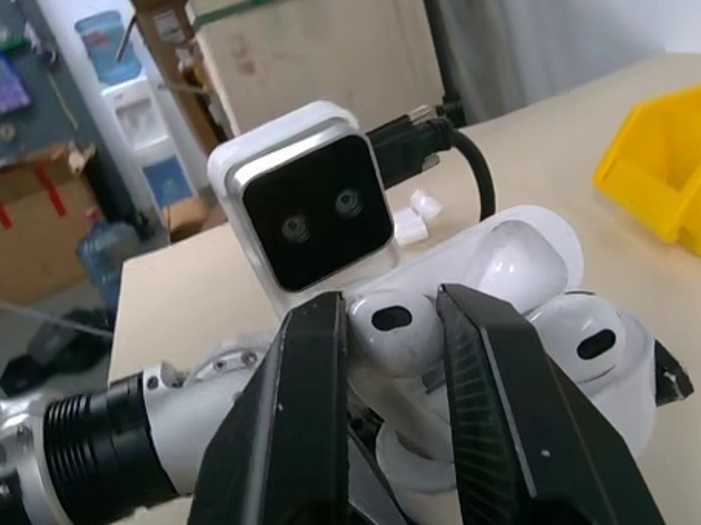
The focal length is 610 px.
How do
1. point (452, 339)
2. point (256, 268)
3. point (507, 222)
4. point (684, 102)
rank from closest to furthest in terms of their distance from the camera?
point (452, 339) → point (507, 222) → point (256, 268) → point (684, 102)

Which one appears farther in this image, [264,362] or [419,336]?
[419,336]

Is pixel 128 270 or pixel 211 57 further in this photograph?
pixel 211 57

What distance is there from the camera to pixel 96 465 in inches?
9.69

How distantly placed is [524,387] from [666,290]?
34.8cm

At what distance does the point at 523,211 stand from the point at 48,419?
22.3 cm

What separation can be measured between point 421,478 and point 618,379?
4.5cm

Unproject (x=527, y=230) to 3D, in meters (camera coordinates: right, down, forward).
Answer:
(0.036, -0.007, 0.123)

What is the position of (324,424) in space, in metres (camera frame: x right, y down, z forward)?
(-0.003, 0.017, 0.065)

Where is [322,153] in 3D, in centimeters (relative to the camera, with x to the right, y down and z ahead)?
(-0.8, -3.3, 18.4)

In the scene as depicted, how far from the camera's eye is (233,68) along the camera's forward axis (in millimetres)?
1110

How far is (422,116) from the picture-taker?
215mm

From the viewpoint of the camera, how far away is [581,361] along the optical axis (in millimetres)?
119

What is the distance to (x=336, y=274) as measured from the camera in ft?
0.655

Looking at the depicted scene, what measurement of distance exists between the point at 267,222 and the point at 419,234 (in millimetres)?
374

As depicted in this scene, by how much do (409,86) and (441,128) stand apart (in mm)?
1026

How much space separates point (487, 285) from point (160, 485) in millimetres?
190

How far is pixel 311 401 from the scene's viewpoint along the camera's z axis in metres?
0.068

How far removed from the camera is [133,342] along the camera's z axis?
1.803ft

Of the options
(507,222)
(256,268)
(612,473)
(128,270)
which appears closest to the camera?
(612,473)

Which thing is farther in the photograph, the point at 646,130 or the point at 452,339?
the point at 646,130

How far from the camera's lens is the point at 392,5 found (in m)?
1.136

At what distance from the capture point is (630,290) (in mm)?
381
